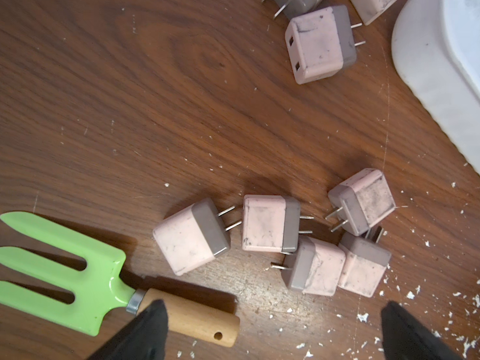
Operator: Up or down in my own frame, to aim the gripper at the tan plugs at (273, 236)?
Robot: down
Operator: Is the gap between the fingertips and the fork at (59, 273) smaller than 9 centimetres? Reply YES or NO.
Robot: NO
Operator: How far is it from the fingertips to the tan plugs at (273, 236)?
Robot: approx. 8.1 centimetres
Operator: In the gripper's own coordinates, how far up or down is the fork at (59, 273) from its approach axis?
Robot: down by 4.5 centimetres
